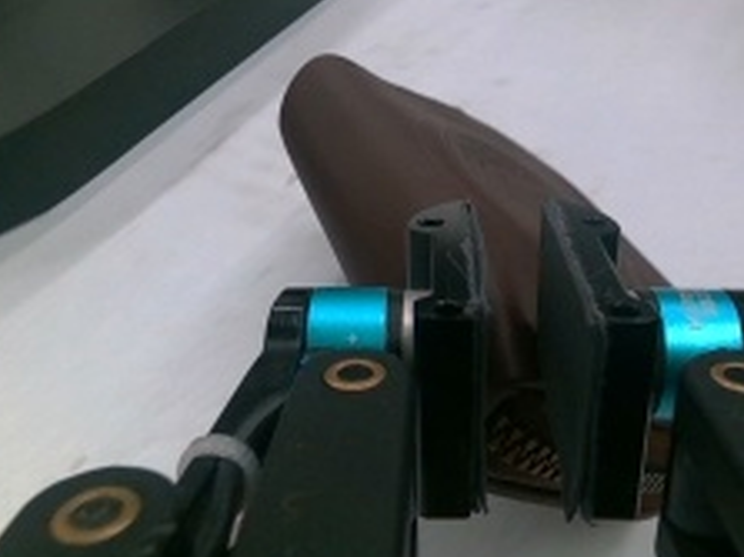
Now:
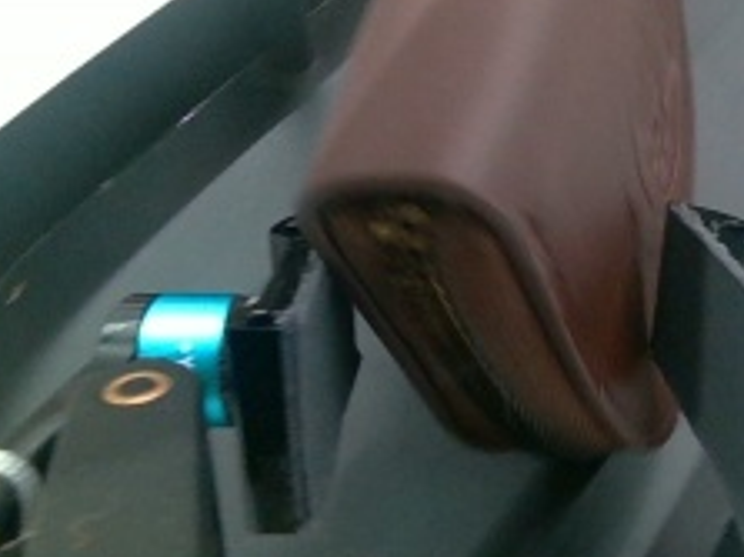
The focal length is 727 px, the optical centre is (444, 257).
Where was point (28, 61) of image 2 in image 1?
out of view
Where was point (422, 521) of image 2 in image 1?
out of view
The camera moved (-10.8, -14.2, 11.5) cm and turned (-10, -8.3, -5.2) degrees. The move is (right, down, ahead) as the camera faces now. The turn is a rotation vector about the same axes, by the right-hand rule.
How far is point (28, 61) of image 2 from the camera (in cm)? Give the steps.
Match in image 1: out of view, so can't triangulate
Estimated depth ≈ 20.4 cm
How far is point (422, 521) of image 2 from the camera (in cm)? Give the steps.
Match in image 1: out of view, so can't triangulate
Estimated depth ≈ 13.1 cm
